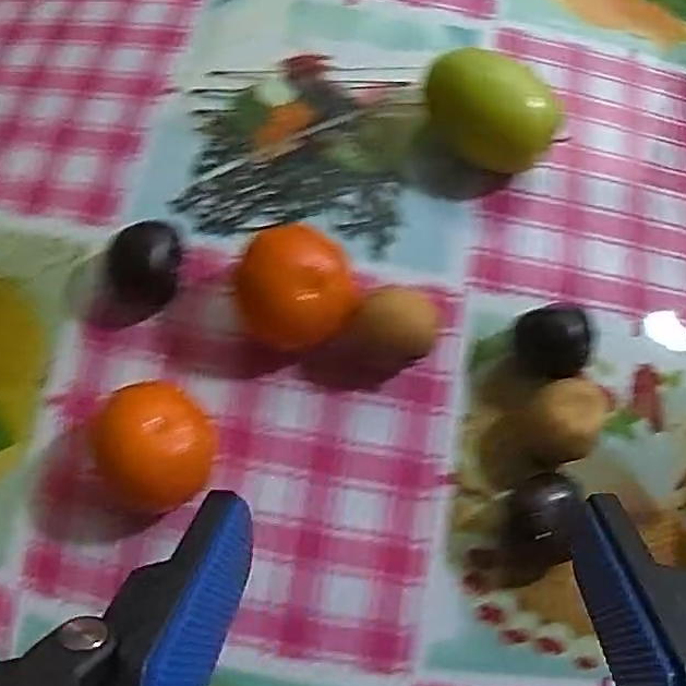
<question>If the green apple were dragged vertically to the bottom of the photo, would the bottom-right quarter contain it?</question>
<answer>yes</answer>
<question>Reading the photo right to left like a line of Arabic text, do you come to the green apple after or before the photo's centre?</question>
<answer>before</answer>
